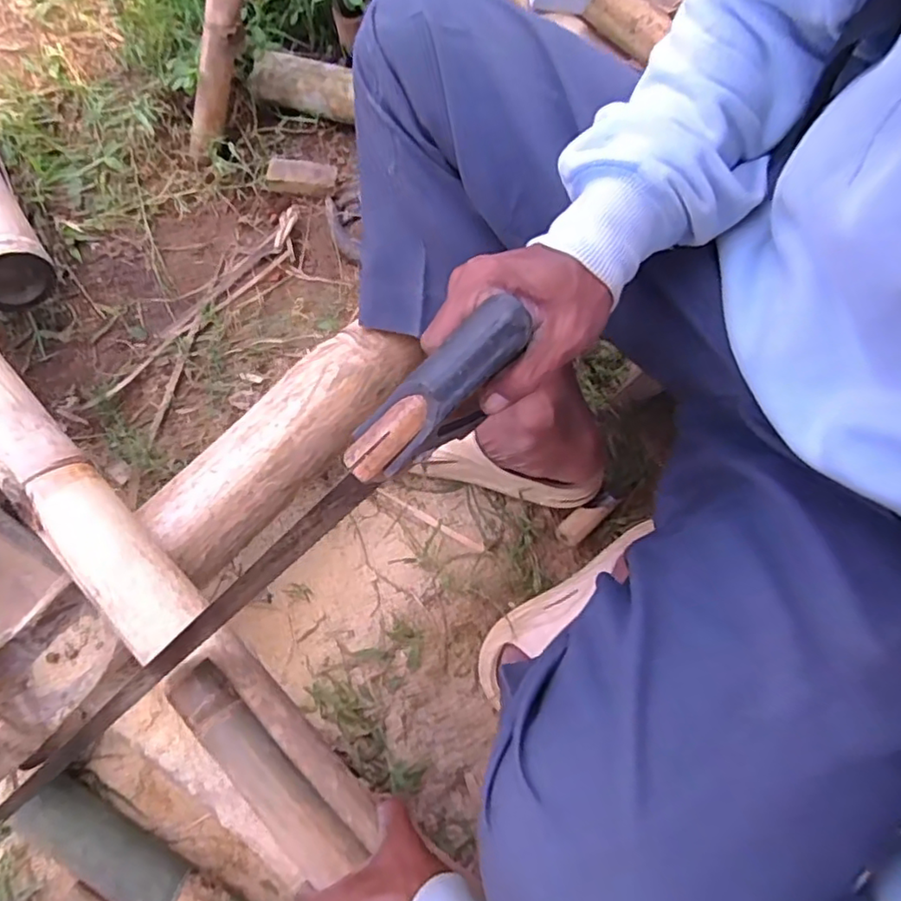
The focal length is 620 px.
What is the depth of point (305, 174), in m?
0.786
